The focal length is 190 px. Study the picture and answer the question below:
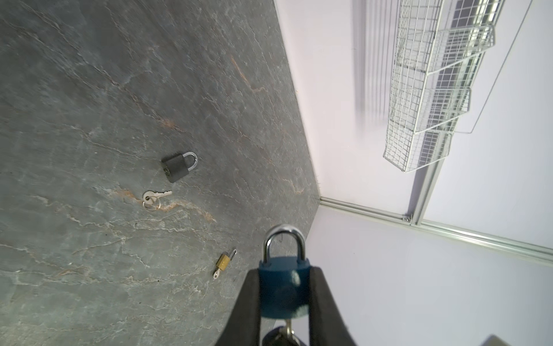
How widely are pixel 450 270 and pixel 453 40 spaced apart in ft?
2.265

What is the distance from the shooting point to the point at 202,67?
12.08 inches

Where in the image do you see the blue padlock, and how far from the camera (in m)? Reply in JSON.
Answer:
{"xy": [282, 289], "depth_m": 0.087}

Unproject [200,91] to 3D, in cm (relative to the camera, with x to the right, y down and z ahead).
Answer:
(-12.7, -11.8, 31.0)

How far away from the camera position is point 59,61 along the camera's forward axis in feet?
0.596

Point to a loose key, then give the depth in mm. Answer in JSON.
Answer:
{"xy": [154, 197], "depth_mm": 269}

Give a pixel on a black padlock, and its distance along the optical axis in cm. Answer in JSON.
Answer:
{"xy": [176, 166], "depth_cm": 28.0}

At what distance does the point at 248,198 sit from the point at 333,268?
20.54 inches

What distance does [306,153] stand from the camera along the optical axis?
28.07 inches

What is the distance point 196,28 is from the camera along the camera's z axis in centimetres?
29.1

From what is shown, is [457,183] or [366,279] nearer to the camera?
[457,183]

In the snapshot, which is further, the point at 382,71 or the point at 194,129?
the point at 382,71

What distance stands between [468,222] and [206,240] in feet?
2.821

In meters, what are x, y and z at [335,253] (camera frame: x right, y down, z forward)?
(0.227, 0.321, 0.801)

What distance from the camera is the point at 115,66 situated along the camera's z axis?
0.711 ft

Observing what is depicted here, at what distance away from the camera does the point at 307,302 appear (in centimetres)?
8.9

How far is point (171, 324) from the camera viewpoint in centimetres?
32.0

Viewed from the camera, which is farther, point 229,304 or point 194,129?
point 229,304

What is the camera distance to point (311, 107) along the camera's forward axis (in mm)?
633

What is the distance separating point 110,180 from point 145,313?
0.190m

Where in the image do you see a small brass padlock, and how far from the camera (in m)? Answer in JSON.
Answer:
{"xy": [224, 260], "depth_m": 0.396}
